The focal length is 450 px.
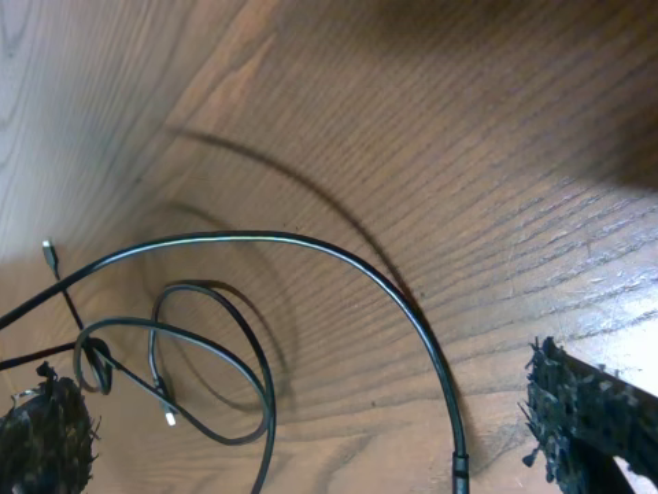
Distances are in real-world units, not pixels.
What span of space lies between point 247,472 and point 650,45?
332 millimetres

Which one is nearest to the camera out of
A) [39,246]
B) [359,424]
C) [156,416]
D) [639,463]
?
[639,463]

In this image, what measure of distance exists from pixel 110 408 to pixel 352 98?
468 mm

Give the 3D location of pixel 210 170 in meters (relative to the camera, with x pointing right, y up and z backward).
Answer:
(-0.068, 0.043, -0.248)

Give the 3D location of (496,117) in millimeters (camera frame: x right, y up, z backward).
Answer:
(54, 42, -148)

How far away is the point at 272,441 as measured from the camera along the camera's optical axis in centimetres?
28.2

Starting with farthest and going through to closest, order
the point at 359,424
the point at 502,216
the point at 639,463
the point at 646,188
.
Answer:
the point at 359,424
the point at 502,216
the point at 646,188
the point at 639,463

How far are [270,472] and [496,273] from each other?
225 millimetres

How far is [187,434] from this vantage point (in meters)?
0.37

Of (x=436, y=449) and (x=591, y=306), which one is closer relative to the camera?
(x=591, y=306)

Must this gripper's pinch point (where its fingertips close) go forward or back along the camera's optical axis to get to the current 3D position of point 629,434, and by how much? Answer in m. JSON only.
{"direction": "back", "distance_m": 0.021}

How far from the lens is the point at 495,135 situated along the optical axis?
0.493ft

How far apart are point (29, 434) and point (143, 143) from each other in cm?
24.4

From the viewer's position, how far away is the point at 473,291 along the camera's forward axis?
0.563 ft

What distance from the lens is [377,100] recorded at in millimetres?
173

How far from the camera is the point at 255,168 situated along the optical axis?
0.22 meters

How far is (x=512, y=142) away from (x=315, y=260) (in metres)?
0.10

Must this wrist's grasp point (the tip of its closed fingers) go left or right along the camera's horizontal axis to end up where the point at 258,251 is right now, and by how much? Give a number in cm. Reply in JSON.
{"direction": "left", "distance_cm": 3.1}

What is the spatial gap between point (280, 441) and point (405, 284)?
157 mm

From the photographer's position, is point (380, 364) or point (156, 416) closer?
point (380, 364)

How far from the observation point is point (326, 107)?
18.8cm

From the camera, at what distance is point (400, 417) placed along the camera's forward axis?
213mm

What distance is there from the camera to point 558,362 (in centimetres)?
9.4

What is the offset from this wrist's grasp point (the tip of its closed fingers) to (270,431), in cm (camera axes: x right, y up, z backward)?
(-2.9, -8.2, -18.5)

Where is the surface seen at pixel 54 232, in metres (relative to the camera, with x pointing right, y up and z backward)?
(-0.288, 0.015, -0.442)

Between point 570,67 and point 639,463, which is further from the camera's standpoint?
point 570,67

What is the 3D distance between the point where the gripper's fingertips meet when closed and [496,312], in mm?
102
